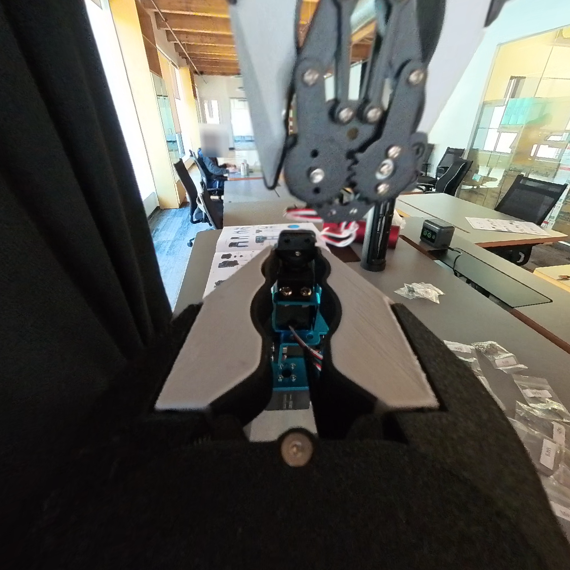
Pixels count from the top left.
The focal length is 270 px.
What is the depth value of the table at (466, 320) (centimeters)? 44.1 centimeters
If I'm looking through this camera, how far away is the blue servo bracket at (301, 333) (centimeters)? 15.5 centimeters
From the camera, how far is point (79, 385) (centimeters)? 21.2 centimeters
